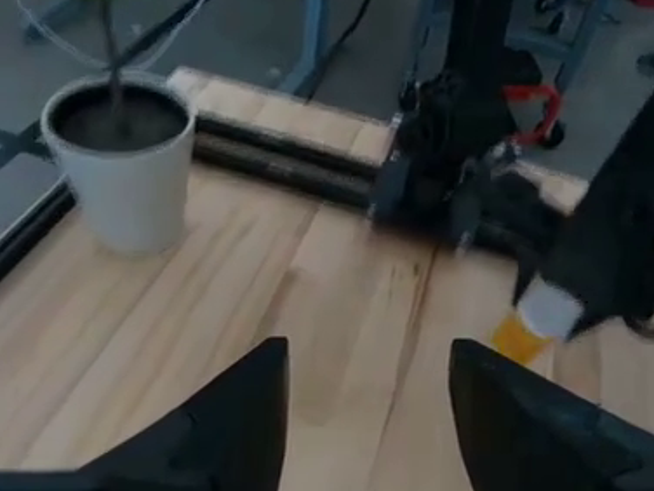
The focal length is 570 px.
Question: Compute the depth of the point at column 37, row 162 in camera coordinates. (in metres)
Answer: approx. 1.938 m

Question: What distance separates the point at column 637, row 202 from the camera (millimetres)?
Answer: approx. 352 mm

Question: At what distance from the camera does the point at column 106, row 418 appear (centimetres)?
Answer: approx. 45.4 cm

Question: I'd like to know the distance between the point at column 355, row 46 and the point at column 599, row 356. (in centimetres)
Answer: approx. 244.9 cm

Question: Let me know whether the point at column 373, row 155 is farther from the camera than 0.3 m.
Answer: yes

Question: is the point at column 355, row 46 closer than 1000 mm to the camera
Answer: no

